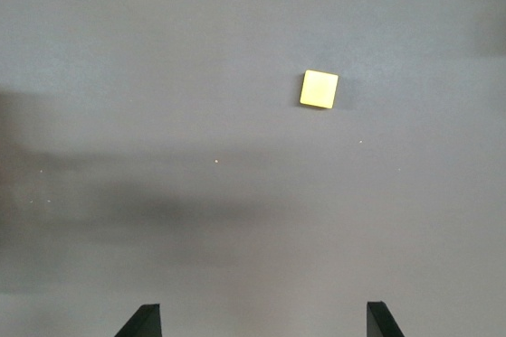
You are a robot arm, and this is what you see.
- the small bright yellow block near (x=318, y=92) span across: 2.0 inches
